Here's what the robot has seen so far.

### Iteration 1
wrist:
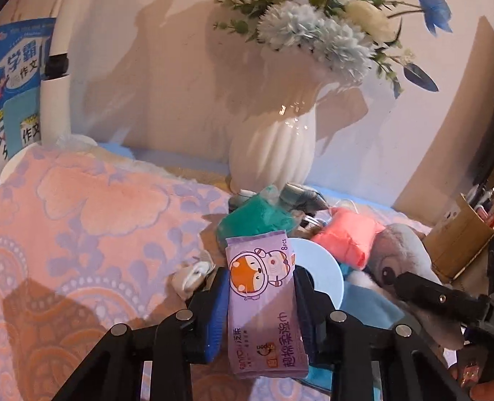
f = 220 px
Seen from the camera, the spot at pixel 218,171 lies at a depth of 30.1 cm.
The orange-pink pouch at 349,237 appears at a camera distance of 13.7 cm.

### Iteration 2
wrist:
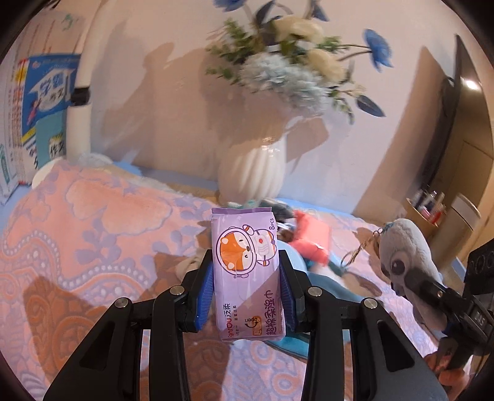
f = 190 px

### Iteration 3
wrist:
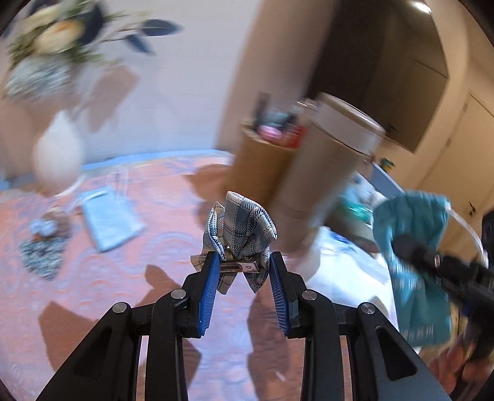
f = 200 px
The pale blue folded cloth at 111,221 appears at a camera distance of 19.6 cm.

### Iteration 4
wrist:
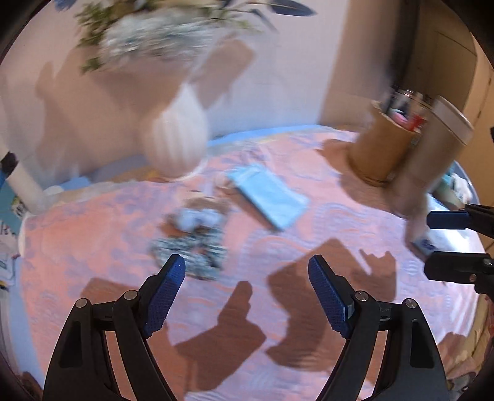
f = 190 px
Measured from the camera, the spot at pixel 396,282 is 17.8 cm away.
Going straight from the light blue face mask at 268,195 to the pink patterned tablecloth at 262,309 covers 13.4 cm.
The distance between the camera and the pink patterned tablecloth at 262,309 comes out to 17.3 cm.
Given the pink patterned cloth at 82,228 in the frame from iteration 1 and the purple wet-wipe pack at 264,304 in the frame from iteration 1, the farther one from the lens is the pink patterned cloth.
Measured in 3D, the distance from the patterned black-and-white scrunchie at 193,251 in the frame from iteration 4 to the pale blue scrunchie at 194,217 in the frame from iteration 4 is 4.0 cm.
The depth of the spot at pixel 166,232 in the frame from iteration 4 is 22.1 cm.
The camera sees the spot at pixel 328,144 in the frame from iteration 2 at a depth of 33.5 cm.
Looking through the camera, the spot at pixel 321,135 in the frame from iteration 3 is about 16.7 cm away.
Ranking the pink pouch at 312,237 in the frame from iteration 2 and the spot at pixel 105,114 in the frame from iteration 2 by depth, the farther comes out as the spot at pixel 105,114 in the frame from iteration 2.
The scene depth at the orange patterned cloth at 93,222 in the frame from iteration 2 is 15.3 cm.
